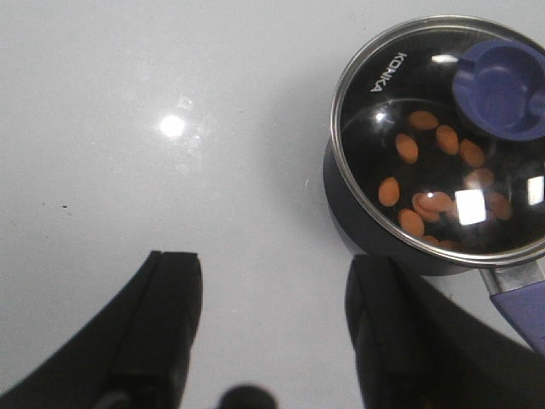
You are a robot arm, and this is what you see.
- Does pixel (247,261) lie beyond 20 cm of the camera?
- Yes
- farther from camera: pixel (85,158) or pixel (415,370)?
- Pixel (85,158)
- Report the depth difference of pixel (289,29) with respect to pixel (213,218). (in centimetres)
- 6.5 cm
- Find the real distance, not the image one, between pixel (415,370) and pixel (289,29). (in centimetres)
- 37.3 cm
- How far back from the lens is pixel (486,210) in centimetres?
- 31.6 cm
- How far away from the viewer does pixel (38,336) sit in centimetres?
- 30.7 cm
- distance from pixel (486,210) to pixel (38,336) in centimetres?
- 34.4 cm
